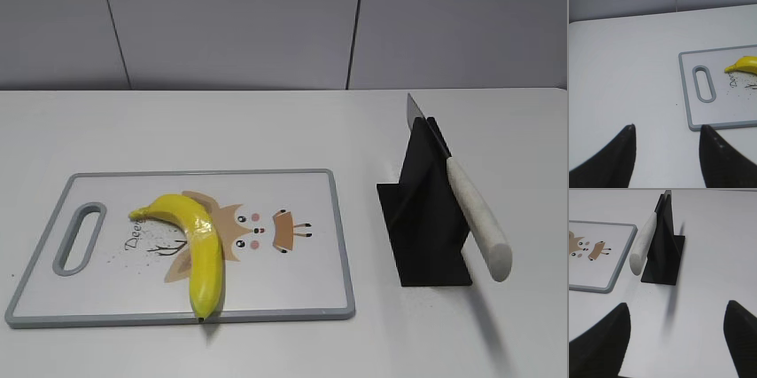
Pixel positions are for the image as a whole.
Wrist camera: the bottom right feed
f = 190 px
breadth of the knife handle at pixel (642, 245):
24 mm
real distance the knife handle at pixel (642, 245) to the stand at pixel (665, 248):
134 mm
closer one (the stand at pixel (665, 248), the knife handle at pixel (642, 245)):
The knife handle
